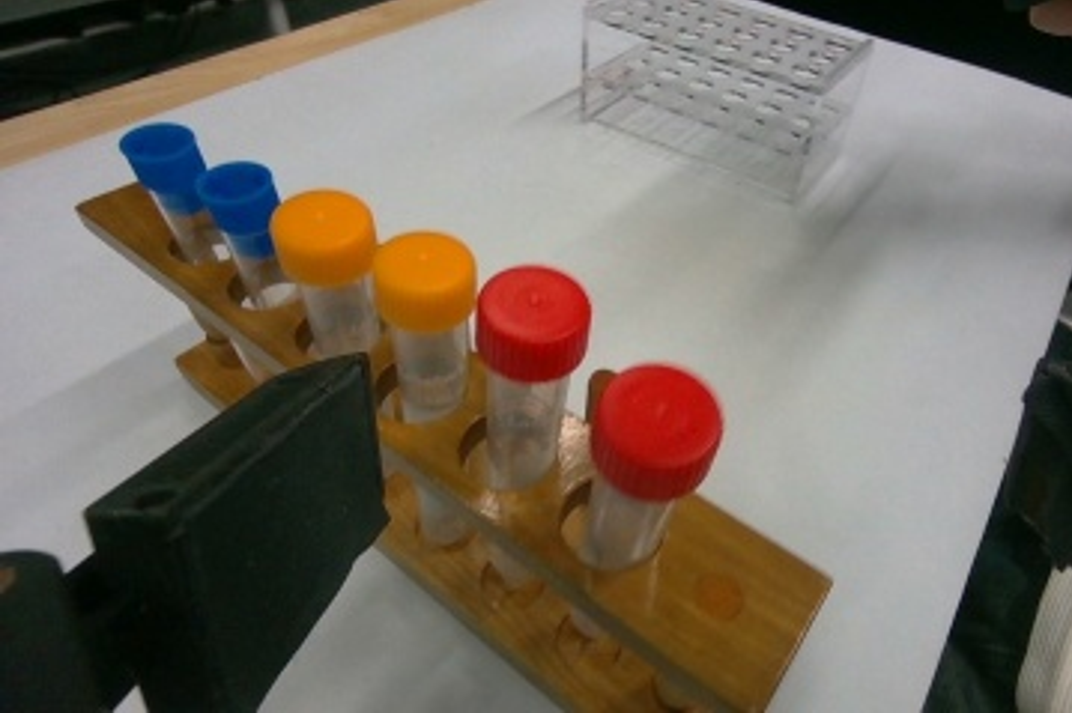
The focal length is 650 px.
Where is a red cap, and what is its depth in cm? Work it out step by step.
Pixel: (658, 422)
Opposite edges: (624, 493), (685, 373)
Apparent span = √((685 - 624)² + (493 - 373)²) = 135 px
Real span ≈ 2.2 cm
Depth = focal length × real span / apparent span = 650 × 2.2 / 135 = 10.6 cm
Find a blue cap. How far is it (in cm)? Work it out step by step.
Pixel: (234, 186)
Opposite edges: (237, 162), (237, 252)
Apparent span = 252 - 162 = 90 px
Real span ≈ 2.1 cm
Depth = focal length × real span / apparent span = 650 × 2.1 / 90 = 15.2 cm
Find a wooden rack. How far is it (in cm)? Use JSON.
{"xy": [706, 616], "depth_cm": 12.7}
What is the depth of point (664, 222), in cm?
35.9
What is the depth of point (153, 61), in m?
1.670
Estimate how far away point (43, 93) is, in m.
1.522
